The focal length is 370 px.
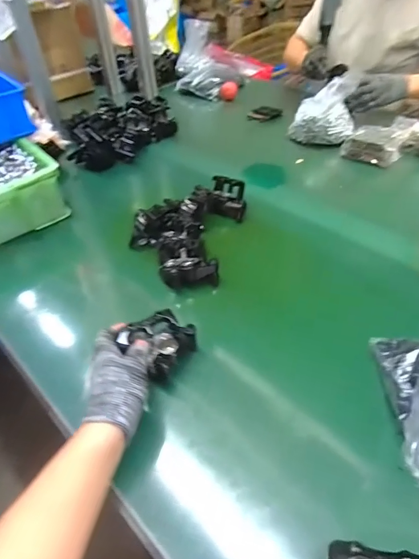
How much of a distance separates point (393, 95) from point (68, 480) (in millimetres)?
1154

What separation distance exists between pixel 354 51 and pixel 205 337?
105.9 centimetres

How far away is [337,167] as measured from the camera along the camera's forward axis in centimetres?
96.5

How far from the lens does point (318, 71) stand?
109.2 centimetres

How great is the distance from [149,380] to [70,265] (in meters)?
0.57

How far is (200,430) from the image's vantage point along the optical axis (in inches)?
40.48

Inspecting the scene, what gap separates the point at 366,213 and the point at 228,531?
3.032 ft

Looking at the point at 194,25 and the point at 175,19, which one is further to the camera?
the point at 175,19

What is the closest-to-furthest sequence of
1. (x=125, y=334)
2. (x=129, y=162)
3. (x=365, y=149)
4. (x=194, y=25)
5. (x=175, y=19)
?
1. (x=125, y=334)
2. (x=365, y=149)
3. (x=129, y=162)
4. (x=194, y=25)
5. (x=175, y=19)

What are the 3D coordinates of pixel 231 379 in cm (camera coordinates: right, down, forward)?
(6.3, 28.4, 103.6)

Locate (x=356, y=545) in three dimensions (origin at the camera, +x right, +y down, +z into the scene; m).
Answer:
(0.126, 0.229, 0.312)

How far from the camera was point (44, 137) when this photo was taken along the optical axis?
38.55 inches

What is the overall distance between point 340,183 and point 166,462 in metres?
0.89

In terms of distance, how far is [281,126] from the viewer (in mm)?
1071

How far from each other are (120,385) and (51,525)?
0.14 m

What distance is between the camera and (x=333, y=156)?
955 mm

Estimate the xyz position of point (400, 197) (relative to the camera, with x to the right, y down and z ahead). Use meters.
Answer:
(0.487, -0.208, 0.942)

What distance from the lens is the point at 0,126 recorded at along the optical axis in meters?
0.90

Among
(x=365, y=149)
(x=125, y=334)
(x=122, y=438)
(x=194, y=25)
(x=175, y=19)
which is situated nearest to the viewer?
(x=122, y=438)

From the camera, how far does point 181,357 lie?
1.661 ft

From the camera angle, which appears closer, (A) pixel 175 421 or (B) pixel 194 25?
(A) pixel 175 421

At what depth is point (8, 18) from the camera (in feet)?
2.73

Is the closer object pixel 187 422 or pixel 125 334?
pixel 125 334
